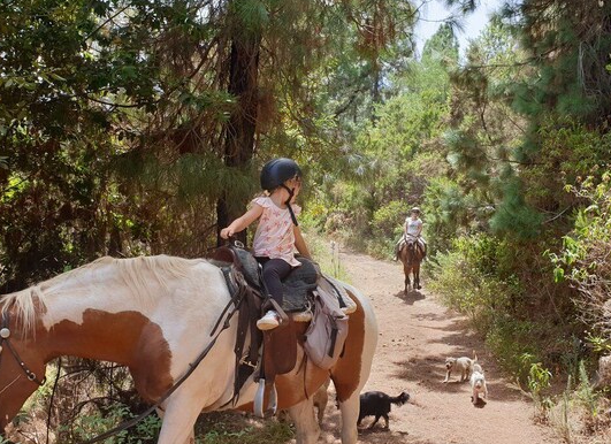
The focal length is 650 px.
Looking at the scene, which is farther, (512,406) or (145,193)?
(512,406)

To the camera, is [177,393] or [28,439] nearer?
[177,393]

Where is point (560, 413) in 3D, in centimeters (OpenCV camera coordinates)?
(281, 211, 719)

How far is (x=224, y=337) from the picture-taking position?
4.05 meters

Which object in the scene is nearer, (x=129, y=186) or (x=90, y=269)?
(x=90, y=269)

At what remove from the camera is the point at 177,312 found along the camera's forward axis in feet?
12.9

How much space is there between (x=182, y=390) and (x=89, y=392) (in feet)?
9.78

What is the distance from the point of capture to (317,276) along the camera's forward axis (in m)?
4.58

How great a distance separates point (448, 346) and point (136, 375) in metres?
8.60

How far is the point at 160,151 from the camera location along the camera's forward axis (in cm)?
635

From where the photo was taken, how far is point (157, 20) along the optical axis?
618 cm

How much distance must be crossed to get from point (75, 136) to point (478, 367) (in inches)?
237

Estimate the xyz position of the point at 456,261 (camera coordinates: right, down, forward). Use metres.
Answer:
(3.40, 0.90, 14.82)

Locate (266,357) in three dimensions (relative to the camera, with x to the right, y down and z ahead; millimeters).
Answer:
(-255, 880, 4204)

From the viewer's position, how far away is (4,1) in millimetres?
4971

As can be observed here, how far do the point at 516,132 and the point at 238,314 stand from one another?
919 centimetres

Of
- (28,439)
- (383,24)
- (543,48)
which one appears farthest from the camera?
(543,48)

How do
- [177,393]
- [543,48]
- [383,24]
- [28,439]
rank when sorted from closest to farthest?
[177,393]
[28,439]
[383,24]
[543,48]

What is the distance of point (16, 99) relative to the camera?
546 centimetres

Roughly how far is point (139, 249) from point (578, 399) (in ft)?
16.6

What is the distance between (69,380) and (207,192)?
2.46m

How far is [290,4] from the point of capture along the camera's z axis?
19.9ft

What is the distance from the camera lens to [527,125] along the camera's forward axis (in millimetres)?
10838
